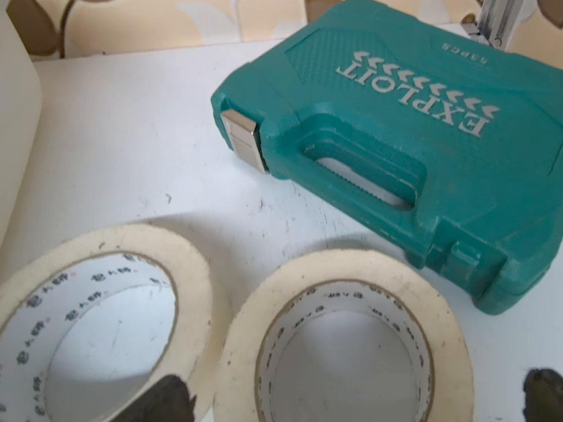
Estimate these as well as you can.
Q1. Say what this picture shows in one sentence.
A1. Two rolls of cream tape and a teal plastic case marked EXPLOIT sit on a white surface.

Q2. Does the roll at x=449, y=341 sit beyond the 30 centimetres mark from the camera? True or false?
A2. False.

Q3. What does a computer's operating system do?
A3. It manages the computer's hardware and lets other programs run on it.

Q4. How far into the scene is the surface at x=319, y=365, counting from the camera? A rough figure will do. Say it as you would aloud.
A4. Nineteen centimetres.

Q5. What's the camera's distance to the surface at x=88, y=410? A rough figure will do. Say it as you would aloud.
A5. Twenty centimetres.

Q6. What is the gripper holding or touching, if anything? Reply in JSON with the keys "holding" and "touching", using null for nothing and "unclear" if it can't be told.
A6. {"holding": null, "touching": "unclear"}

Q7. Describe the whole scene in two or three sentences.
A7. A teal carrying case with a handle and the word EXPLOIT on it lies on a scuffed white surface, with two rolls of cream tape in front of it. Behind them is a wall with a cream and brown pattern, and part of a white object shows at the left edge. Two dark gripper tips are visible near the bottom of the picture.

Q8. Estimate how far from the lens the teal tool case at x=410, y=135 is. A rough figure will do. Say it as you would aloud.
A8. Twenty centimetres.

